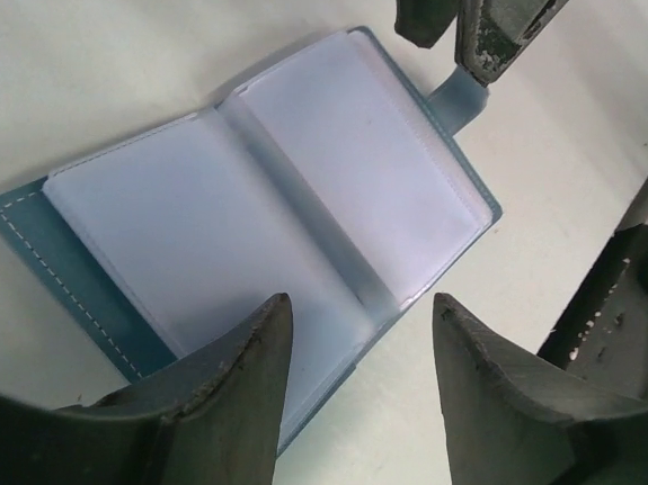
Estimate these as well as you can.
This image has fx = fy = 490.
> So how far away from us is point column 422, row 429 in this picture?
Approx. 18.0 cm
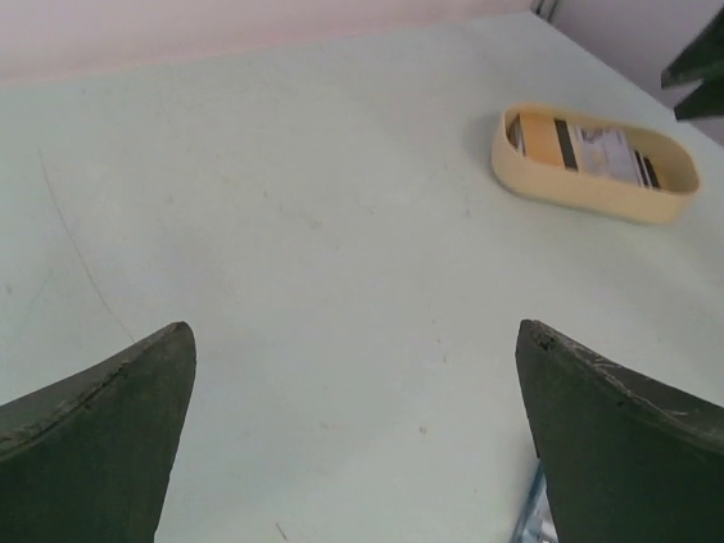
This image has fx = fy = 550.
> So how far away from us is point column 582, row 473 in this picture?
Approx. 10.6 cm
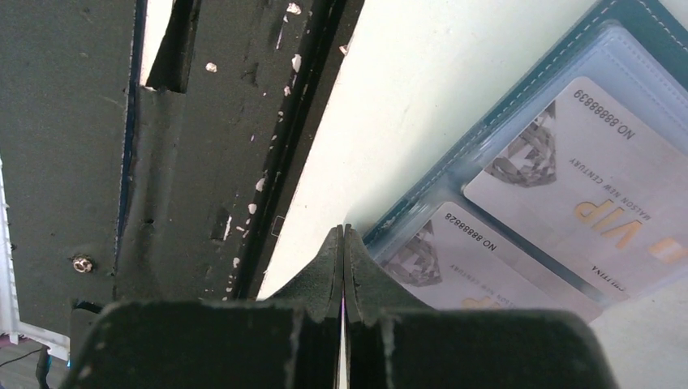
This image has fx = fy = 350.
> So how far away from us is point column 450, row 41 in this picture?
Approx. 11.9 cm
